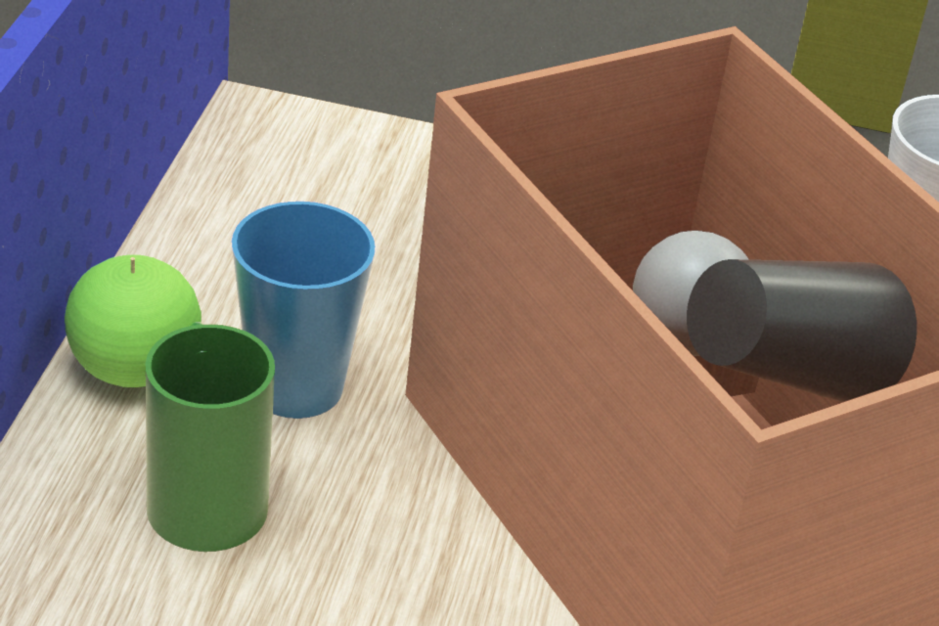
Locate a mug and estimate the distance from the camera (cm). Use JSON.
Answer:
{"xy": [208, 443], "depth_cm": 103.9}

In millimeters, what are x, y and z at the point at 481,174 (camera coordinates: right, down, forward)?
(6, -73, 1046)

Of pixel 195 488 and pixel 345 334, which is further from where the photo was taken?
pixel 345 334

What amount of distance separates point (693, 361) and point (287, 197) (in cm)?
50.5

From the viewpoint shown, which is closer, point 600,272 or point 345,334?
point 600,272

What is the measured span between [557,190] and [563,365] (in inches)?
6.65

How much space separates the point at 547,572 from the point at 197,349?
0.753 ft

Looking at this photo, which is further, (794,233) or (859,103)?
(859,103)

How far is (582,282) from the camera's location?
0.979m

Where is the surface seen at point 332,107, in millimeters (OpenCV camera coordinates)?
(-101, -151, 1444)

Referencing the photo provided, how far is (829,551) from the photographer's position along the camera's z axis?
966 millimetres

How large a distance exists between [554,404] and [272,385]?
15.0cm

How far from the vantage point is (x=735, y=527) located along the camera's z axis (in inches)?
35.83

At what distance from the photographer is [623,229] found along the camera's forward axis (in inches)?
47.47

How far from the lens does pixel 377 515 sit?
112.5cm

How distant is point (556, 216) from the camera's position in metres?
0.992

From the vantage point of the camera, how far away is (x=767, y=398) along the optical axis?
1210 mm

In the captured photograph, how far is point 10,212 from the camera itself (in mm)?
1075
